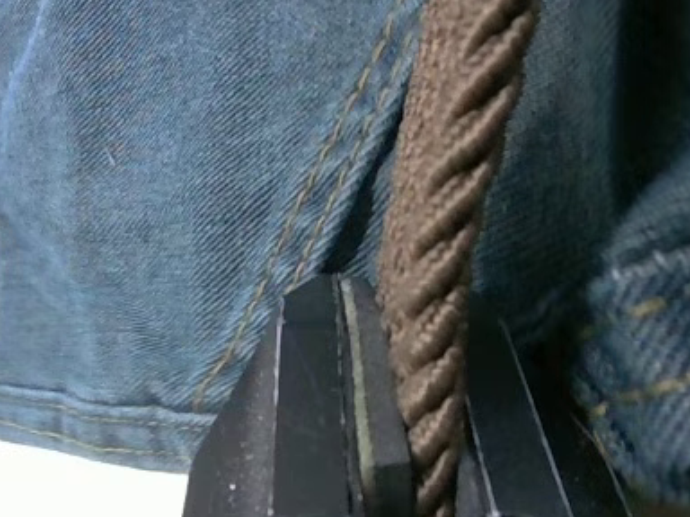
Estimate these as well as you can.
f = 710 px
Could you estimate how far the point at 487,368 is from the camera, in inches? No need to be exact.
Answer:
3 inches
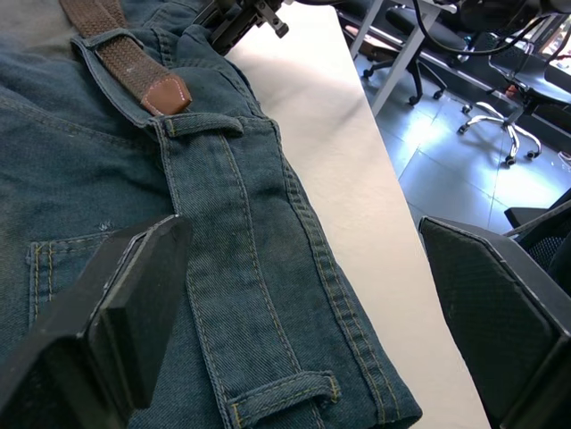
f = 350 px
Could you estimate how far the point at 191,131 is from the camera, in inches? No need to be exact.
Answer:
8 inches
